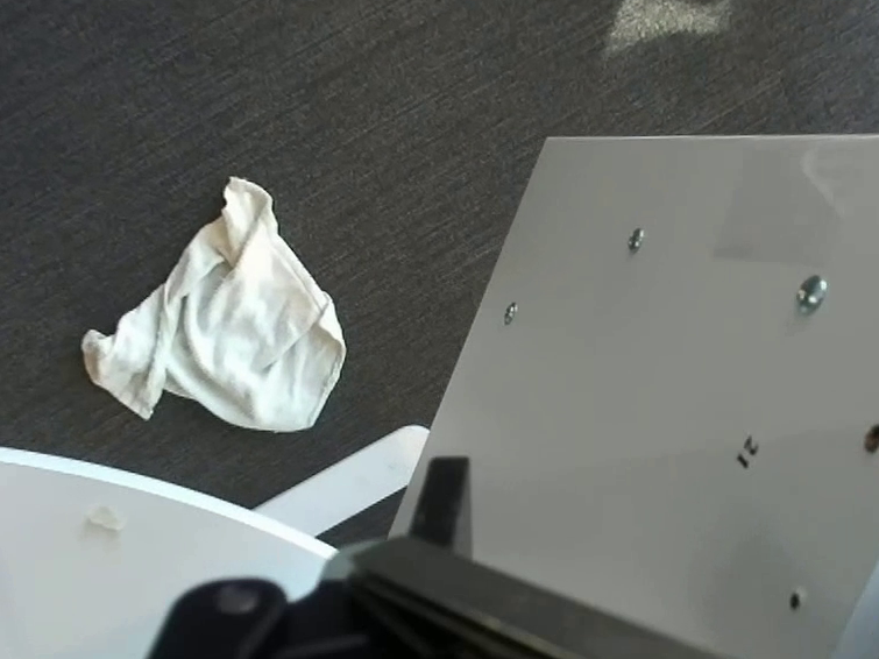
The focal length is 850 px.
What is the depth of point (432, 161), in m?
1.191
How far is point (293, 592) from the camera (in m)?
0.477
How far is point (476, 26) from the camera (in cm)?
115.7
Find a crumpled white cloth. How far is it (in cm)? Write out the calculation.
Position in the image: (229, 317)
Edge pixels: (168, 276), (317, 416)
Size in pixels = √((317 − 168)² + (416 − 276)²) = 204 px
Actual size ≈ 27.2 cm
Depth = focal length × actual size / size in pixels = 850 × 27.2 / 204 = 113.3 cm
